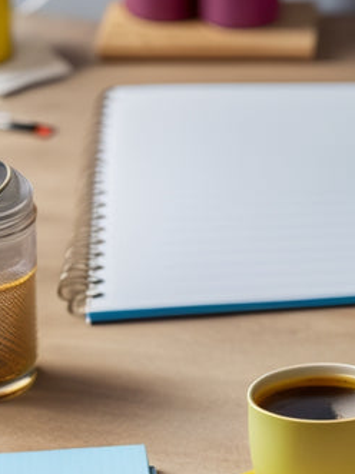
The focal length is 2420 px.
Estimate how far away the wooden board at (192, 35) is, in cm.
208.5
